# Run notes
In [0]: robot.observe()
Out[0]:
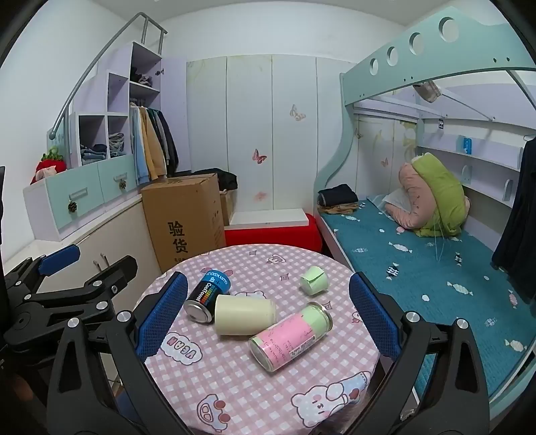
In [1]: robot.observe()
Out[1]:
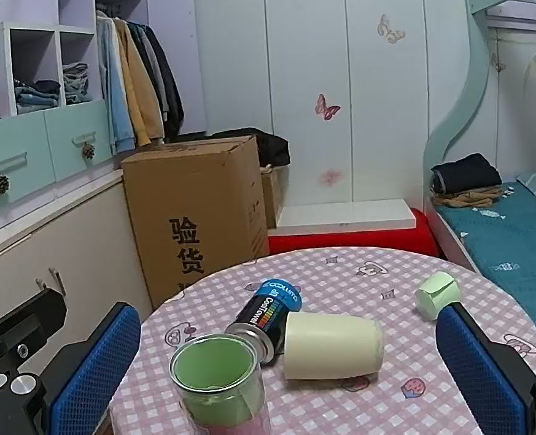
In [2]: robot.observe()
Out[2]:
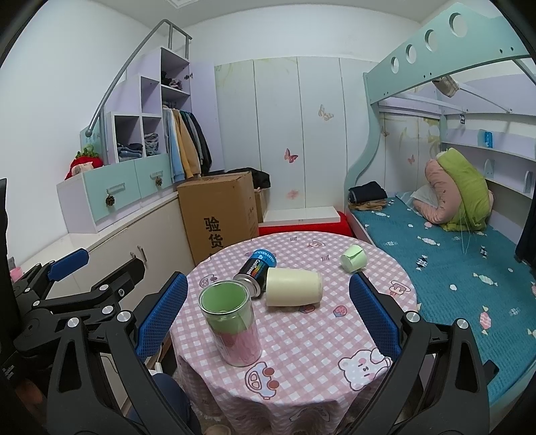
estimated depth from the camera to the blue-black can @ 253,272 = 0.41 m.
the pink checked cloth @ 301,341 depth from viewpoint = 0.30 m.
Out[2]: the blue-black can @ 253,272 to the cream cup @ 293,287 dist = 0.10 m.
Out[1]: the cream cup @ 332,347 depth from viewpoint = 0.38 m.
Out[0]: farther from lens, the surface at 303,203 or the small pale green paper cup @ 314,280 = The surface at 303,203.
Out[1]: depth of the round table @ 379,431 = 0.32 m.
